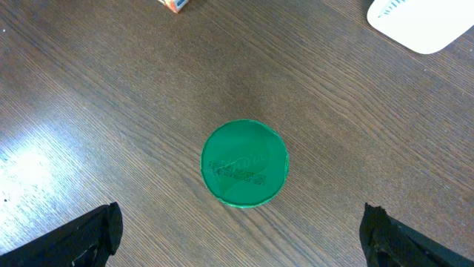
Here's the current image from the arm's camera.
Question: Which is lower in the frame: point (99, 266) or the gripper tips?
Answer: point (99, 266)

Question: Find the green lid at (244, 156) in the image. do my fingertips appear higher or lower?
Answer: lower

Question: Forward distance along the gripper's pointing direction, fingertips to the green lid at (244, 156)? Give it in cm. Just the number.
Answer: 8.3

